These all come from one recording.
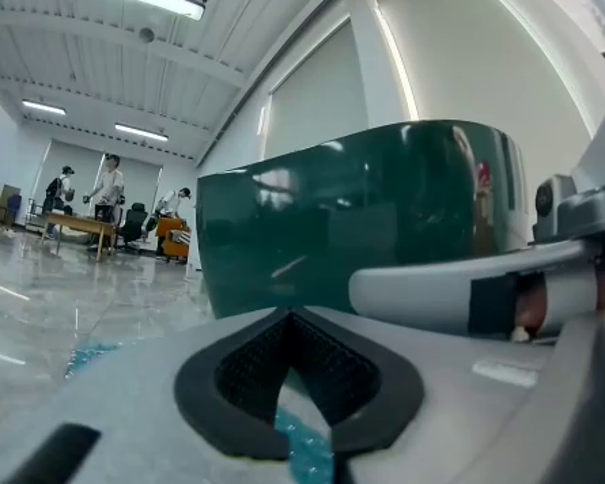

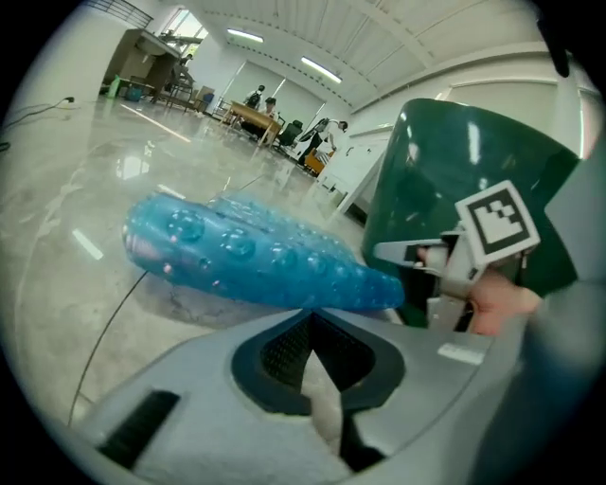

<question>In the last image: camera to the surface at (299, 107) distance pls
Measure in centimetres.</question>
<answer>about 337.1 centimetres</answer>
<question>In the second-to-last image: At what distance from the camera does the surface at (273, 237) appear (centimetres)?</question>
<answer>about 45.1 centimetres</answer>
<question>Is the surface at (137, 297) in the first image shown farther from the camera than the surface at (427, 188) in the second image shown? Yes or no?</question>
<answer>yes</answer>
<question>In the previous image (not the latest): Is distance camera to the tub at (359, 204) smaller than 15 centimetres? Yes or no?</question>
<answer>no</answer>
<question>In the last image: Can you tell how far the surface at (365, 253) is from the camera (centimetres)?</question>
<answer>about 45.1 centimetres</answer>
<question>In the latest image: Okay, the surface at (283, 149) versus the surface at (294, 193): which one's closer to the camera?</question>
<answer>the surface at (294, 193)</answer>
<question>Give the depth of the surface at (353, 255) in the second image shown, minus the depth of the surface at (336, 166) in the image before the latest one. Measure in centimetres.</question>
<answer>7.8 centimetres</answer>
